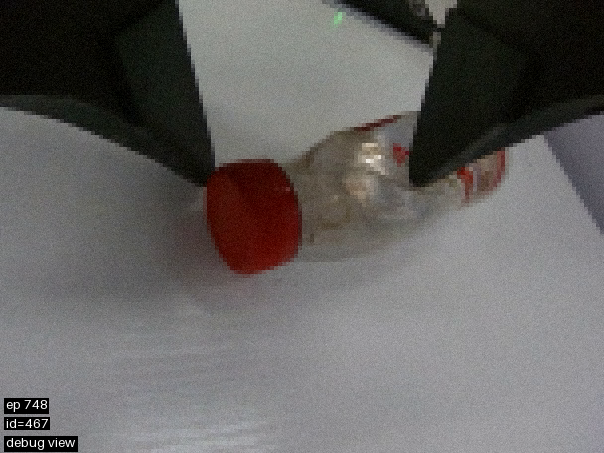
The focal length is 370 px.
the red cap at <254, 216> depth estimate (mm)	119
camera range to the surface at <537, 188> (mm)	347
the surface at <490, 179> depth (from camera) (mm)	197
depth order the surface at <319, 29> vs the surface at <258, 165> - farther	surface at <319, 29>
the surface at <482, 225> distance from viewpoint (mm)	261
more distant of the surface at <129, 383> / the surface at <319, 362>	surface at <319, 362>
